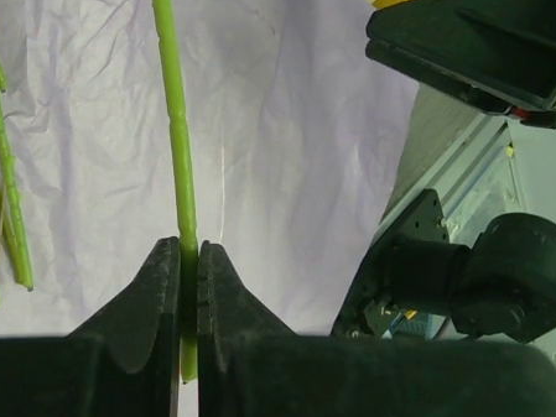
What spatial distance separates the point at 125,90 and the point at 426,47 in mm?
158

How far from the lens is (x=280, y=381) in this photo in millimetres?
36

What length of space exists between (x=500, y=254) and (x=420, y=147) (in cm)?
17.0

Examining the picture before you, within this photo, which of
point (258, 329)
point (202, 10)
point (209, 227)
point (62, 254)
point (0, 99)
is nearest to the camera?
point (258, 329)

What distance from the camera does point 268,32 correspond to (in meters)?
0.353

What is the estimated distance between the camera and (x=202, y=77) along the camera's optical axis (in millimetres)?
326

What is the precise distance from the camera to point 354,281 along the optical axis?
465 millimetres

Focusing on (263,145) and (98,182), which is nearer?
(98,182)

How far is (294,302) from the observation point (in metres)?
0.408

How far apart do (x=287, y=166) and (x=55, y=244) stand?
0.174m

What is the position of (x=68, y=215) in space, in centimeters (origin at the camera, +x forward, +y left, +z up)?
(27.5, 11.2, -0.4)

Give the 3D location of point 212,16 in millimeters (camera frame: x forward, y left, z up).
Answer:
(324, 41, 119)

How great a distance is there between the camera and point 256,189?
0.367 meters

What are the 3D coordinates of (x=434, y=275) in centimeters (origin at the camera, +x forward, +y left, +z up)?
(46.5, -12.5, -5.4)

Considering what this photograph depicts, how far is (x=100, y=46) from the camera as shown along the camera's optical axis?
27.7cm

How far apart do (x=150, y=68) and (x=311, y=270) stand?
0.197 meters

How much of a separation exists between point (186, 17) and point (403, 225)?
11.61 inches

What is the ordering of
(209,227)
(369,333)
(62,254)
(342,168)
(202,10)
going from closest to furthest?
(62,254), (202,10), (209,227), (342,168), (369,333)

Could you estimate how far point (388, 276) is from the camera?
19.30 inches

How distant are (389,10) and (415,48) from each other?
0.069 feet

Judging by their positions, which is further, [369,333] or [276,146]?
[369,333]

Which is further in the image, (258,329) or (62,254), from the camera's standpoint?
(62,254)

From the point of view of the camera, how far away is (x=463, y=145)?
63.3 cm
